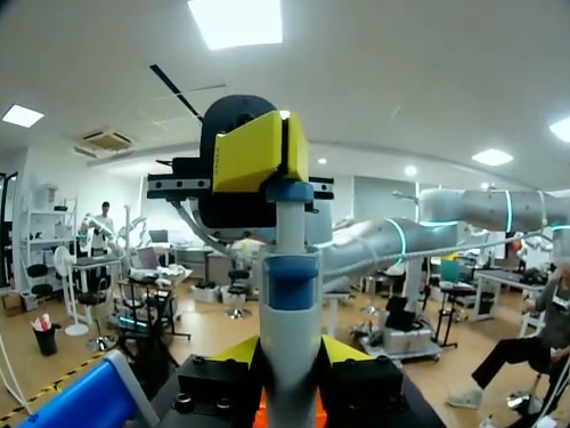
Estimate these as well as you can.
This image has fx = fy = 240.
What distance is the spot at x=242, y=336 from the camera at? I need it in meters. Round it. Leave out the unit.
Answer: 2.4
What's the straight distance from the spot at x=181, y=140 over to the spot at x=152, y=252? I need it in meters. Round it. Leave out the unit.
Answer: 2.3
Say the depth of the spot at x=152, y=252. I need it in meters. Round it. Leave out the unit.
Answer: 2.1
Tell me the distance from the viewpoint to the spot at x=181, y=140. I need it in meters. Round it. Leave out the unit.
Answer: 3.7
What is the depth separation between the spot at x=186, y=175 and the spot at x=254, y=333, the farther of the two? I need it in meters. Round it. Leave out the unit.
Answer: 2.3
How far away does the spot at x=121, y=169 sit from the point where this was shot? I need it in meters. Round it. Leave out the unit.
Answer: 4.6
